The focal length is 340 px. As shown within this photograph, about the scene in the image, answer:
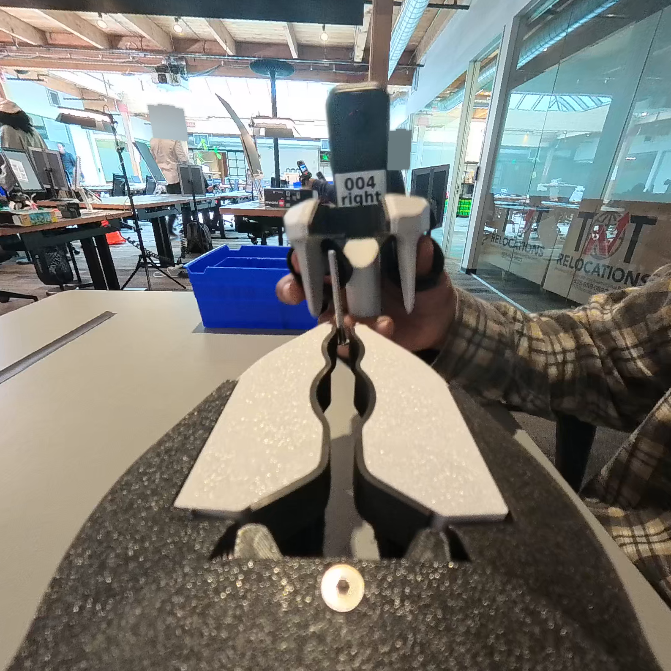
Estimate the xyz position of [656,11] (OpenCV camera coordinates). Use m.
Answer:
(1.859, -1.852, 2.007)

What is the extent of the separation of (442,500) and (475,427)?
0.023m

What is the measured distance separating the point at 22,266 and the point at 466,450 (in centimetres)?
540.7

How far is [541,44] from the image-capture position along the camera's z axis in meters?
3.040

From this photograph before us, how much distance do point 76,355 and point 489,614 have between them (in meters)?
0.568

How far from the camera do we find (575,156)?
2.659 metres

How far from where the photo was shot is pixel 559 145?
9.273ft

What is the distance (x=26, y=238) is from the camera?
197.3 cm

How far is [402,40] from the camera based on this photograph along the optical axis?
14.686ft

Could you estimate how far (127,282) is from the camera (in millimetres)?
3290

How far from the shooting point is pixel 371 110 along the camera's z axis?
242mm

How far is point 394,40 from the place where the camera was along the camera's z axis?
15.138 feet

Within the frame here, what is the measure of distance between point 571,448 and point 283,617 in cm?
59.0

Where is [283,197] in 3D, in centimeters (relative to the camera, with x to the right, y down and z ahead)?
(-26.3, -70.9, 183.4)

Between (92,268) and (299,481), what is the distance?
3.576 meters

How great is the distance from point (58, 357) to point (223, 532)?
53.9 centimetres

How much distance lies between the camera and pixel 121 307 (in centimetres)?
65.7

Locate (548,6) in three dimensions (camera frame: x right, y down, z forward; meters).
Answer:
(1.794, -2.724, 2.947)
